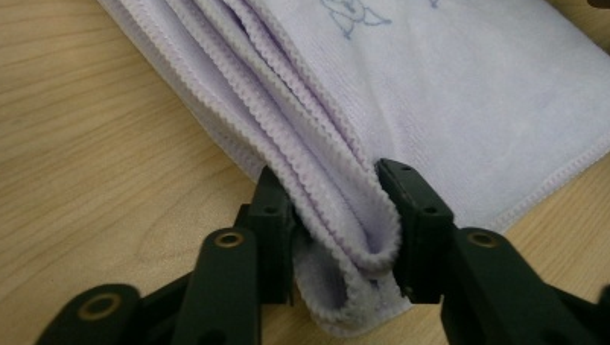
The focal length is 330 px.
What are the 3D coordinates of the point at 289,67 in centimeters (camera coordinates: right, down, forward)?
(-0.4, -2.9, 9.0)

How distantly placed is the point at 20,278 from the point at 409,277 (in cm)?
10.3

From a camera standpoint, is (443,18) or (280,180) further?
(443,18)

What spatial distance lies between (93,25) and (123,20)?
19 mm

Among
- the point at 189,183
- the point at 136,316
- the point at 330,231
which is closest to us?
the point at 136,316

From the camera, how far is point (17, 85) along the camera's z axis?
10.9 centimetres

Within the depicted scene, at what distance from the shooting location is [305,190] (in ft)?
0.28

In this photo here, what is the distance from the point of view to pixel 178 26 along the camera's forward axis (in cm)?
9.5

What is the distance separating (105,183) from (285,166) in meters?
0.06

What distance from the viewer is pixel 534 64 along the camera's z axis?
0.15m

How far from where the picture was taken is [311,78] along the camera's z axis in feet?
0.29

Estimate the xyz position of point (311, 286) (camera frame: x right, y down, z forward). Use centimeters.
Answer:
(0.2, 2.9, 8.5)

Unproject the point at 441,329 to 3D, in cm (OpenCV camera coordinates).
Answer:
(4.6, 5.2, 11.1)

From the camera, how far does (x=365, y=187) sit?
3.30 inches

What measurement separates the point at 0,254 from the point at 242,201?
2.68 inches

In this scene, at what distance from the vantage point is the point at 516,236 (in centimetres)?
13.3

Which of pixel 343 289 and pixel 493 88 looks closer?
pixel 343 289

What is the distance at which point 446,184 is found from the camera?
10.5 cm

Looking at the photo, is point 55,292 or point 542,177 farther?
point 542,177

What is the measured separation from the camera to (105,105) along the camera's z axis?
0.11 metres

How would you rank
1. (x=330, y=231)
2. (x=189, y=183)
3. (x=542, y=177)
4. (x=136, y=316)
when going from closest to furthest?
(x=136, y=316) < (x=330, y=231) < (x=189, y=183) < (x=542, y=177)

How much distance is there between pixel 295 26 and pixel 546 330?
0.310ft

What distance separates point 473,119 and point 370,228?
0.07 metres
